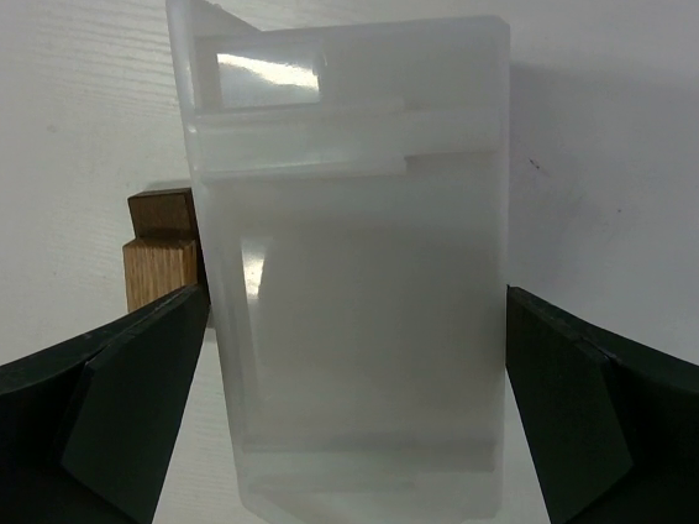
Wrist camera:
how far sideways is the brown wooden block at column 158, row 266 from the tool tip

left: 3.4 inches

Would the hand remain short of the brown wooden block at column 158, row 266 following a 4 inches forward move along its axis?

no

